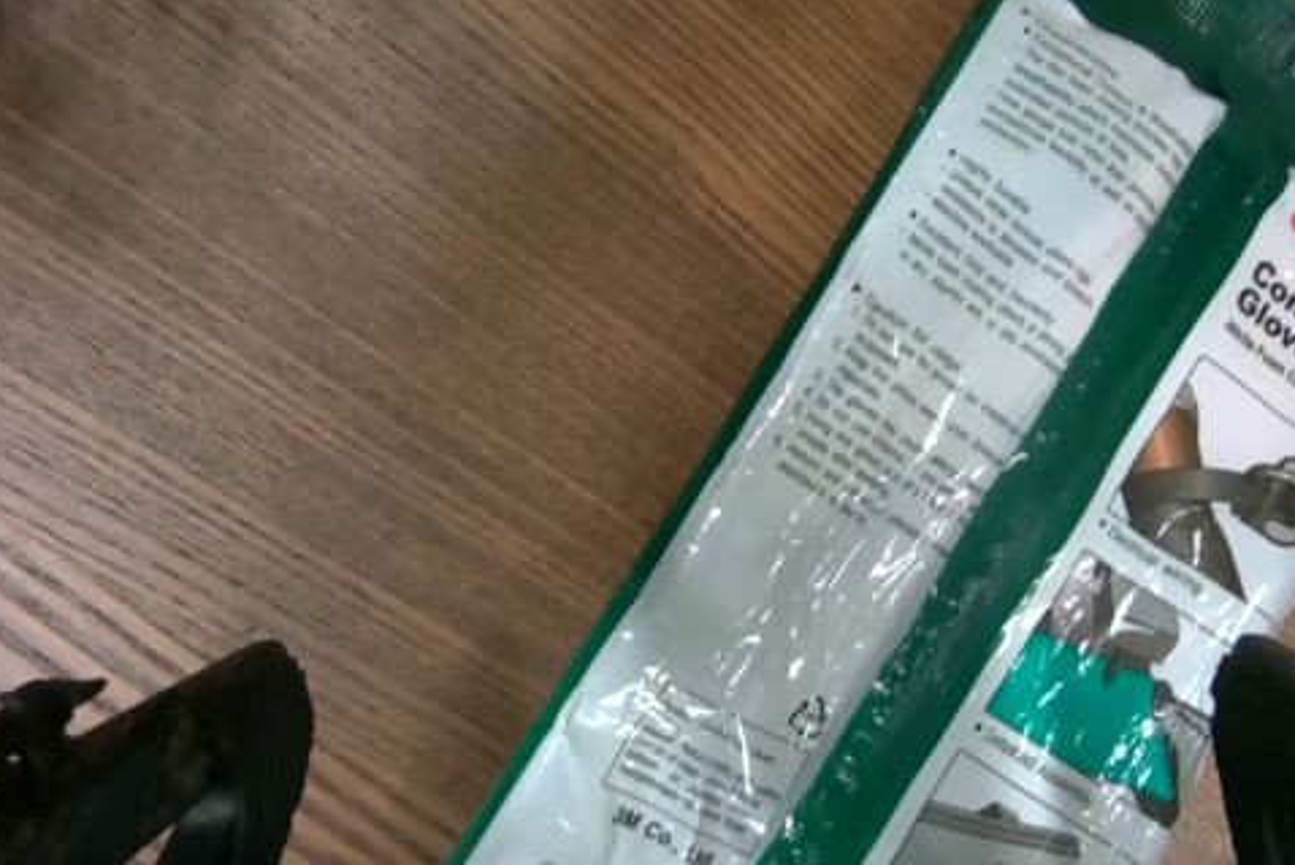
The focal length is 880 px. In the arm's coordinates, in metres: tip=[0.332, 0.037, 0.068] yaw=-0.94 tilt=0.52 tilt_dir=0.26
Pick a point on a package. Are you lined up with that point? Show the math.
Package: at (1104, 359)
Spot straight below the gripper: (688, 574)
Offset right in the image: about 0.084 m
Offset up in the image: about 0.041 m
Image right, in the arm's axes = (cos(yaw), sin(yaw)) = (cos(-0.94), sin(-0.94)) = (0.590, -0.808)
Image up, in the arm's axes = (-sin(yaw), cos(yaw)) = (0.808, 0.590)
Move = offset right * image right + offset up * image up = 0.084 * (0.590, -0.808) + 0.041 * (0.808, 0.590) = (0.083, -0.044) m
Goal = tip + move = (0.332, 0.037) + (0.083, -0.044) = (0.415, -0.007) m
Distance to move = sqrt(0.083^2 + (-0.044)^2) = 0.094 m
Lined up (within 0.02 m)? 0.094 >= 0.02, so no
